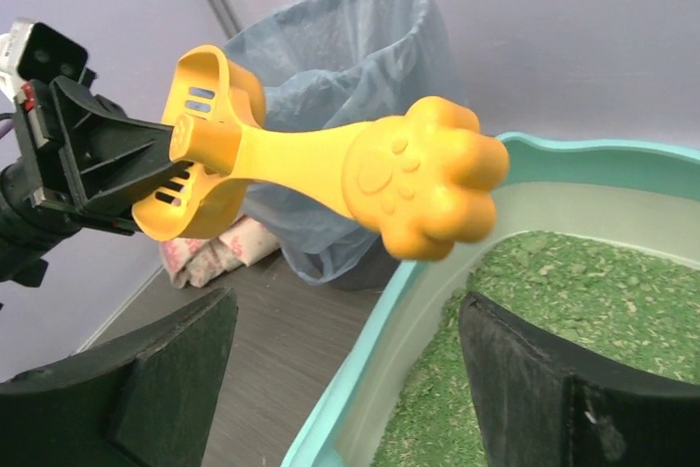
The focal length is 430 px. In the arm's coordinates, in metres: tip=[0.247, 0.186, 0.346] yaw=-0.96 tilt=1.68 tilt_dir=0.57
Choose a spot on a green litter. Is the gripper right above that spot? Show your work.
Green litter: at (660, 316)
Going straight down, the gripper lands: below the picture
Error right in the picture ≈ 0.214 m
Error up in the picture ≈ 0.160 m
Picture right, in the arm's axes = (cos(yaw), sin(yaw)) = (cos(-0.96), sin(-0.96)) = (0.574, -0.819)
Picture up, in the arm's axes = (-sin(yaw), cos(yaw)) = (0.819, 0.574)
Move = error right · picture right + error up · picture up = 0.214 · (0.574, -0.819) + 0.160 · (0.819, 0.574) = (0.254, -0.083) m
New position = tip + move = (0.247, 0.186) + (0.254, -0.083) = (0.501, 0.103) m
Length of the move = √(0.254² + (-0.083)²) = 0.267 m
Lined up (within 0.02 m)? 0.267 ≥ 0.02, so no
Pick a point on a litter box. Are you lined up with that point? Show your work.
Litter box: at (672, 200)
Going straight down, the gripper lands: below the picture
Error right in the picture ≈ 0.249 m
Error up in the picture ≈ 0.231 m
Picture right, in the arm's axes = (cos(yaw), sin(yaw)) = (cos(-0.96), sin(-0.96)) = (0.574, -0.819)
Picture up, in the arm's axes = (-sin(yaw), cos(yaw)) = (0.819, 0.574)
Move = error right · picture right + error up · picture up = 0.249 · (0.574, -0.819) + 0.231 · (0.819, 0.574) = (0.332, -0.071) m
New position = tip + move = (0.247, 0.186) + (0.332, -0.071) = (0.579, 0.115) m
Length of the move = √(0.332² + (-0.071)²) = 0.340 m
Lined up (within 0.02 m)? 0.340 ≥ 0.02, so no
